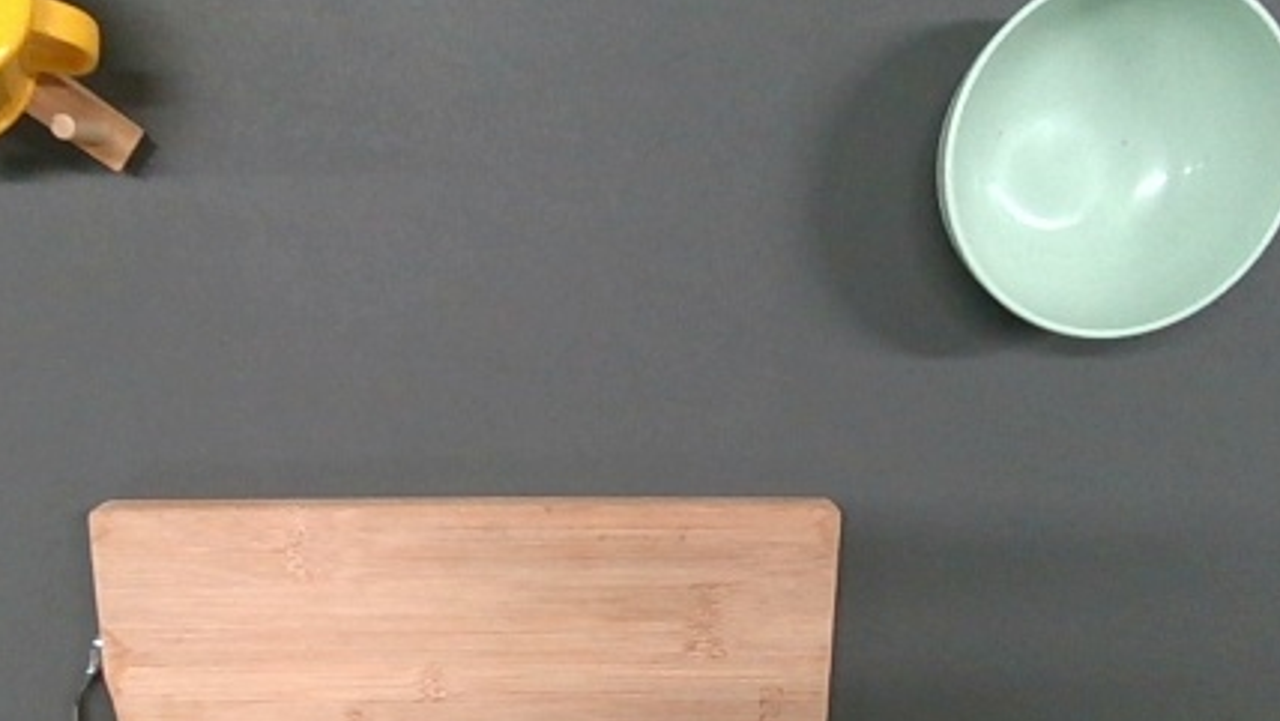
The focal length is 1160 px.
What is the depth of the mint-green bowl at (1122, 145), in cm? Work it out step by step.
True size ≈ 13.3 cm
Edges: (1001, 26), (1245, 270)
Size in the image = √((1245 - 1001)² + (270 - 26)²) = 345 px
Depth = focal length · true size / size in the image = 1160 · 13.3 / 345 = 44.7 cm
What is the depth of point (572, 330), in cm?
49.7
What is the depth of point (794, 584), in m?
0.515
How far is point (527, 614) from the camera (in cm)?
52.0
